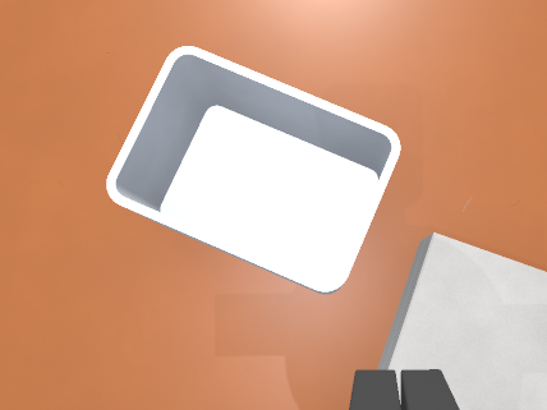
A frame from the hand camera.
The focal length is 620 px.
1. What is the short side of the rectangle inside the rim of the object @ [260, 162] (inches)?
2.7
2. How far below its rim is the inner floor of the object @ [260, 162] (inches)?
2.7
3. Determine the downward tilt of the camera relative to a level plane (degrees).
80
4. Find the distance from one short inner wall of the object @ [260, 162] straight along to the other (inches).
4.0
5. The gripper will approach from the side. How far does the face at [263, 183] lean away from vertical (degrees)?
90
